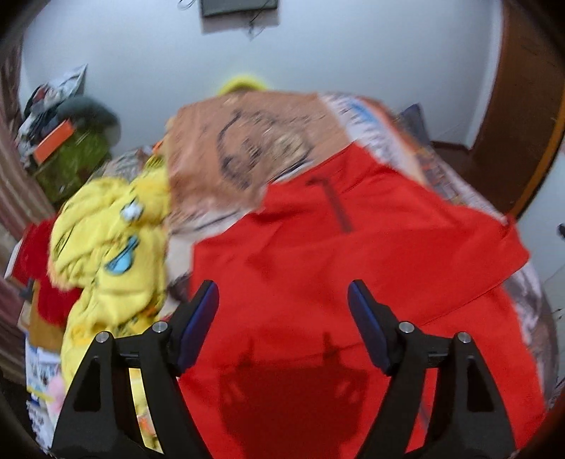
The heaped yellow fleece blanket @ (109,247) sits 258mm from the camera.
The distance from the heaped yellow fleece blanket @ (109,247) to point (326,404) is 359mm.
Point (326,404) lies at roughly 164mm from the camera.
